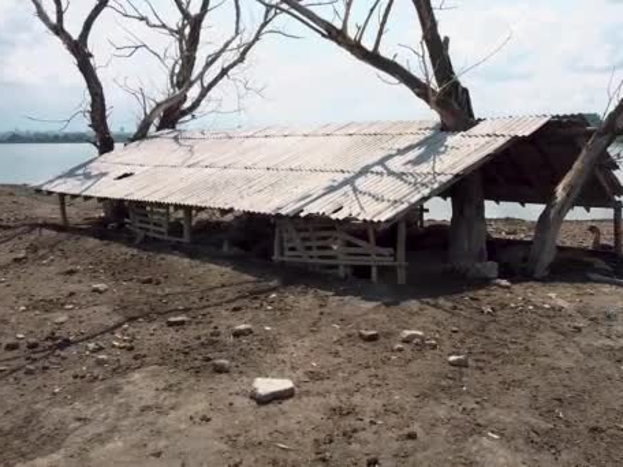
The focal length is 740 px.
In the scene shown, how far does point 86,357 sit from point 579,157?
717 cm

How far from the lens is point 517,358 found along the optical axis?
6.98m

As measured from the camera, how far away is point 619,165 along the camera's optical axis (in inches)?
457

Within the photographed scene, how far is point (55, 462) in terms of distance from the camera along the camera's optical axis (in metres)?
5.29

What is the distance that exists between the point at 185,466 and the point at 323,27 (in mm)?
8714

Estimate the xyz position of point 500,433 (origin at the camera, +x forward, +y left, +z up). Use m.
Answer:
(5.44, -1.41, -1.49)

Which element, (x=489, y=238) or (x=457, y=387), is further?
(x=489, y=238)

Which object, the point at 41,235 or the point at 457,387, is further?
the point at 41,235

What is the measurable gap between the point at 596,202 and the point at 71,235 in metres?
9.46

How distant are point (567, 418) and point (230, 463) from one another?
2651 mm

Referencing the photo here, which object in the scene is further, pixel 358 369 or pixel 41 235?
pixel 41 235

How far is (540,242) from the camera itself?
10.3 metres

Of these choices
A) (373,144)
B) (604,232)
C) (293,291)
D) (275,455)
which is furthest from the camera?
(604,232)

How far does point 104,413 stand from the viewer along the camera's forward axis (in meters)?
6.02

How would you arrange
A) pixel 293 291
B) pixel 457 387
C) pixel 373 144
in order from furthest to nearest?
pixel 373 144, pixel 293 291, pixel 457 387

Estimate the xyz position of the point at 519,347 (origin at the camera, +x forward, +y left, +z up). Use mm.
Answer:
(7262, -2072, -1135)

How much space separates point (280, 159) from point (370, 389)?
7.34 m

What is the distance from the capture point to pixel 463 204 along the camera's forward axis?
431 inches

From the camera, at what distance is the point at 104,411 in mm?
6046

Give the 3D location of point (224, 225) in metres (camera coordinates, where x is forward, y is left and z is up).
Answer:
(14.43, 1.68, 0.15)

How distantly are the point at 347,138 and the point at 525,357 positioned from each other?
6.75 m

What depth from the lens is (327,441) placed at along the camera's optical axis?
538 cm

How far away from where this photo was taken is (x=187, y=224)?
12947 mm
